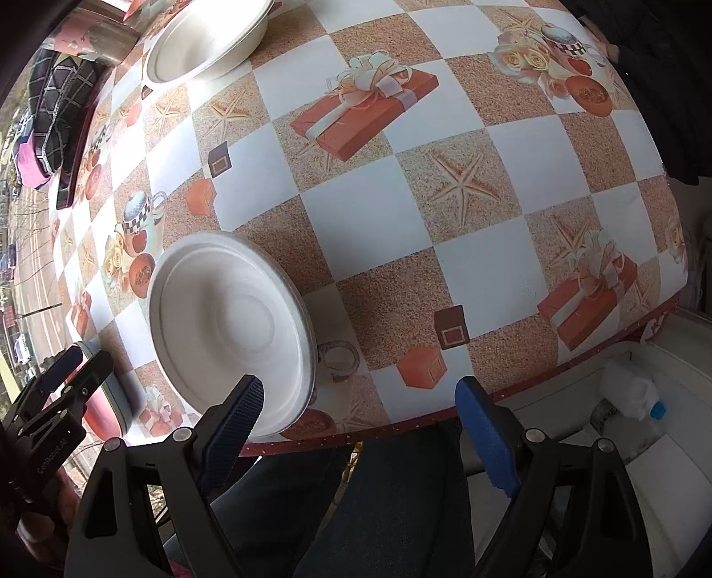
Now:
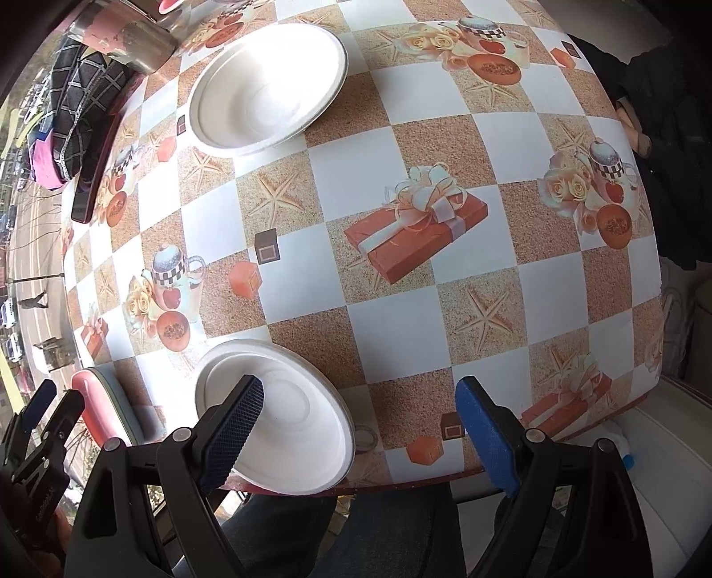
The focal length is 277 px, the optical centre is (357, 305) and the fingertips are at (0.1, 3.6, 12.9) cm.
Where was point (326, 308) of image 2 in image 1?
[279, 202]
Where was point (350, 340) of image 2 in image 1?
[308, 231]
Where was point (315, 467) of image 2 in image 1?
[277, 403]
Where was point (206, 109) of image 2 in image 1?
[161, 64]
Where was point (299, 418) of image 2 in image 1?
[265, 343]
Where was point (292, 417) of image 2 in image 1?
[258, 342]
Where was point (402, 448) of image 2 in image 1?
[392, 367]
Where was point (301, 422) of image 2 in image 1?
[267, 348]
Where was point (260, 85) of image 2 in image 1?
[210, 39]
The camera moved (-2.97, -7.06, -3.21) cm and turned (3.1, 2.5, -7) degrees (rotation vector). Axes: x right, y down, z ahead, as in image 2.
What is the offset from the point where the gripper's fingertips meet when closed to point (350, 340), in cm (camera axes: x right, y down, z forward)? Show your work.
Match in image 1: (308, 231)
Lens distortion: small
Without the rotation = (308, 231) rotated by (-3.1, -2.5, 7) degrees = (305, 240)
Parallax in y = 240 - 340 = -100 px
Pixels from centre = 240 - 305 = -65 px
Depth = (focal length · move down - pixels from centre · move ahead) / parallax = (277 · (-7.06) - (-65) · (-3.21)) / (-100) = (-1955.62 - 208.65) / (-100) = -2164.27 / (-100) = 21.6 cm
Right of the camera = (x - centre x) · depth / focal length = (350 - 357) · 21.6 / 277 = -0.5 cm
Down from the camera = (y - centre y) · depth / focal length = (340 - 305) · 21.6 / 277 = 2.7 cm
From the fingertips = (right, down, depth) - fingertips = (-0.5, 2.7, 21.6) - (0.1, 3.6, 12.9) = (-0.6, -0.9, 8.7) cm
If I closed now, would that point be between the fingertips? no
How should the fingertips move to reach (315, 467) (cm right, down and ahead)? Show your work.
Match in image 1: (277, 403)
Lens distortion: too large to triangulate
Estimated depth ≈ 19.5 cm
Right of the camera ≈ -3.4 cm
Down from the camera ≈ 13.2 cm
From the fingertips = (right, down, depth) - fingertips = (-3.4, 13.2, 19.5) - (0.1, 3.6, 12.9) = (-3.5, 9.6, 6.6) cm
If I closed now, would that point be between the fingertips? no
